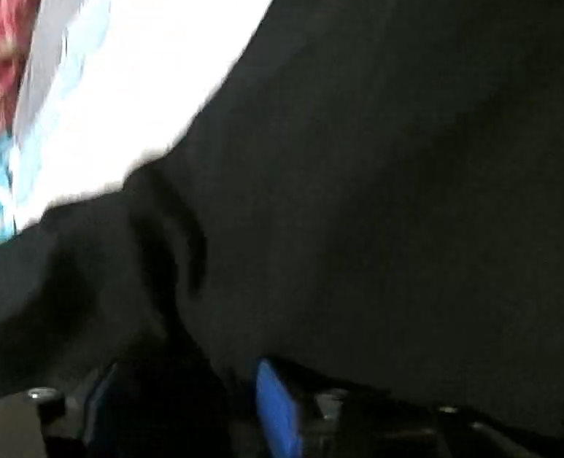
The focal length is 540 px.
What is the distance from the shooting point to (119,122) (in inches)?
13.18

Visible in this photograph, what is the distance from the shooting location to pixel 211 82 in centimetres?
24.4

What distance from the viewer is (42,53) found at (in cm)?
58.9

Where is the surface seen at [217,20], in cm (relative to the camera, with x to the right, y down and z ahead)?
(-2.8, -9.9, 24.5)

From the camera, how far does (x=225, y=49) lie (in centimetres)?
23.5

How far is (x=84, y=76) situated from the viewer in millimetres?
431

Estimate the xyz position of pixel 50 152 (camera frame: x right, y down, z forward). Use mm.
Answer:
(-235, -80, 517)

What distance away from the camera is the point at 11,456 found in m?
0.07

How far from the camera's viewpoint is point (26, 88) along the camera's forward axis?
665 mm

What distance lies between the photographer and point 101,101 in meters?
0.37

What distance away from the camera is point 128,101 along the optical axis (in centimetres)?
32.5

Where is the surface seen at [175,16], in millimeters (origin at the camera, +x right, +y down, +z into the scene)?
(-56, -120, 284)
